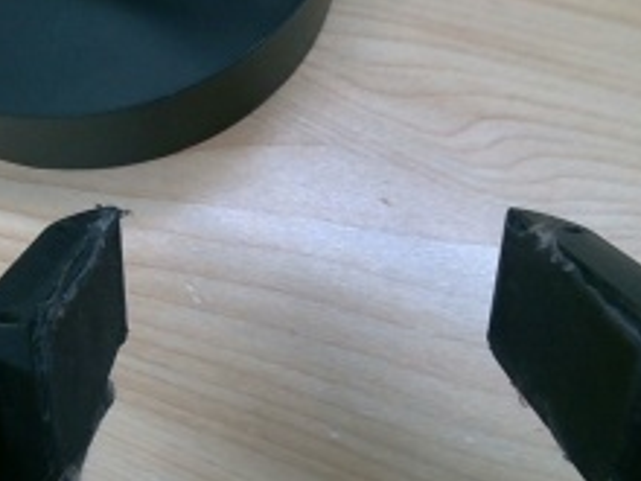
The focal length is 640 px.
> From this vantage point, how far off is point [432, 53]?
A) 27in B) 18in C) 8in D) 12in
C) 8in
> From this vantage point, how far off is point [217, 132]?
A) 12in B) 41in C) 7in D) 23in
C) 7in
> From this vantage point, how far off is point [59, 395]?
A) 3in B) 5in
A) 3in
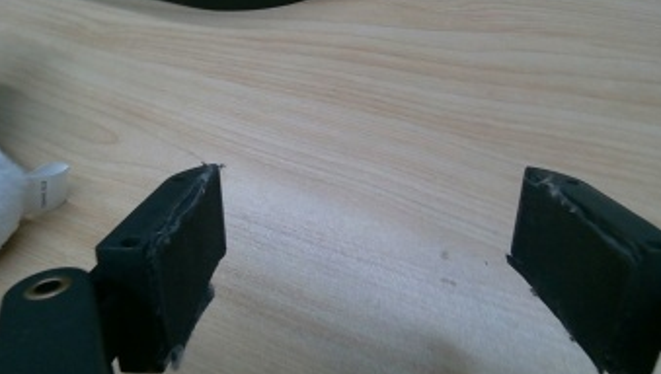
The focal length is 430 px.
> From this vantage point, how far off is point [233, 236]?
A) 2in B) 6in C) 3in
B) 6in
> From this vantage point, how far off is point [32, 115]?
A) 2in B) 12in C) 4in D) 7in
D) 7in
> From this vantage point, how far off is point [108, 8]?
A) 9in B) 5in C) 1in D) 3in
A) 9in
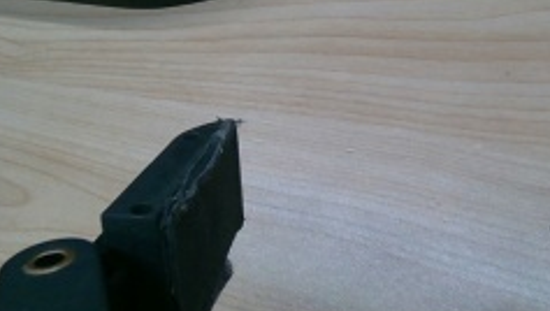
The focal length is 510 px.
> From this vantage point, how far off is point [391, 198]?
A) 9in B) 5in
B) 5in
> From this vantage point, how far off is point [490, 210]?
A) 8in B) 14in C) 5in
C) 5in
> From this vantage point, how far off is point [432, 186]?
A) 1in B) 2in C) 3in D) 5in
D) 5in
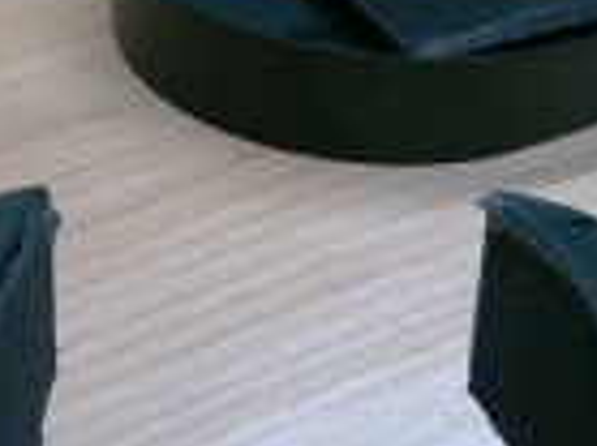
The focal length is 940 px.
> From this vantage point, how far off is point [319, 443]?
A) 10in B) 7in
B) 7in
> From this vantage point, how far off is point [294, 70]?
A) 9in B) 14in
A) 9in
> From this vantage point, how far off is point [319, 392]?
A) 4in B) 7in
B) 7in
